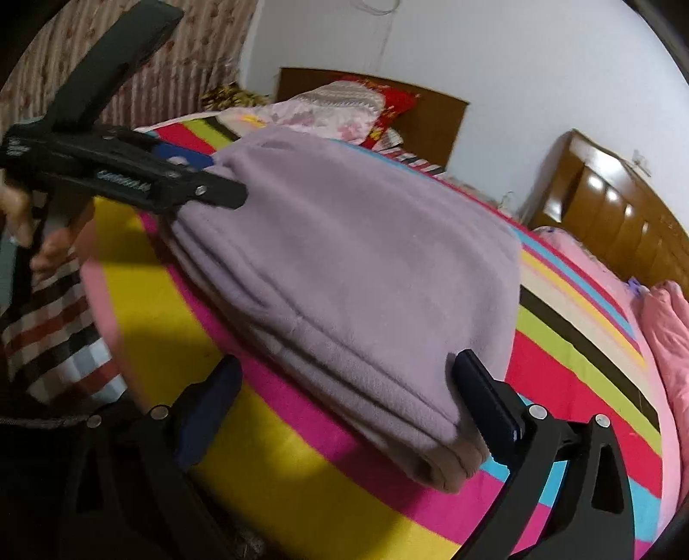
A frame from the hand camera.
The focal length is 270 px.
Q1. How far into the scene is the pants at [345, 259], counting from the camera in cm? Round it. Number only.
A1. 12

Q2. please estimate depth for point [509, 85]
(in cm) Round it. Number only.
A2. 95

Q3. Is it more than 6 centimeters from the camera to point [318, 279]?
A3. yes

Q4. Point [526, 213] further away than point [254, 256]?
A4. yes

Q5. Has point [208, 488] got more than 14 centimeters of space between it and the camera?
A5. no

Q6. How far is point [562, 323] from me, looking through this camera in cm? Round it. Number only.
A6. 22

Q7. How far would I have to move to get from point [254, 256] to the pants at [345, 259] in a straight line in cm? Round it. Number only.
A7. 4

